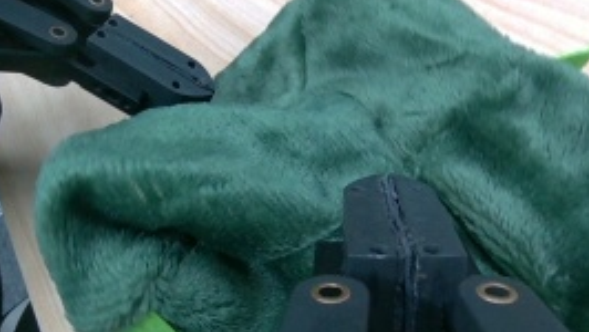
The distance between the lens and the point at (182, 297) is 4.3in.
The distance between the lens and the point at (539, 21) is 8.4in.
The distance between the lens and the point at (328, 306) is 2.6in.
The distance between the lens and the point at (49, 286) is 8.5in.
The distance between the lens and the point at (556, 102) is 4.5in.
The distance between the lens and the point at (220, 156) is 4.5in.
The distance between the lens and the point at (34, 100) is 12.3in.
